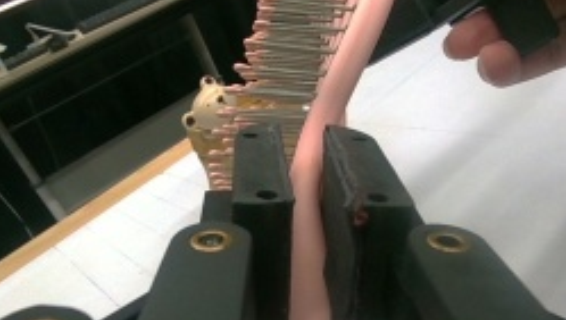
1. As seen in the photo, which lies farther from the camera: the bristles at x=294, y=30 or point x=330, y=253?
The bristles at x=294, y=30.
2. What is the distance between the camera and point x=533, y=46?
About 19.2 centimetres.
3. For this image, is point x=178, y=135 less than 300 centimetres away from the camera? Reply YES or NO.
YES.
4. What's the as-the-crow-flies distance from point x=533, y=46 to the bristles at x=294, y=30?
About 9.8 centimetres.
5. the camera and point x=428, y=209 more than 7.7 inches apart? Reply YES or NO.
YES.
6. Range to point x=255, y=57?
About 15.9 centimetres.
